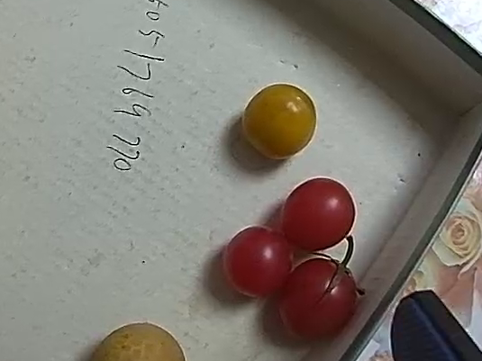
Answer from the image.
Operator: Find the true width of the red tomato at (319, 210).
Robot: 2.1cm
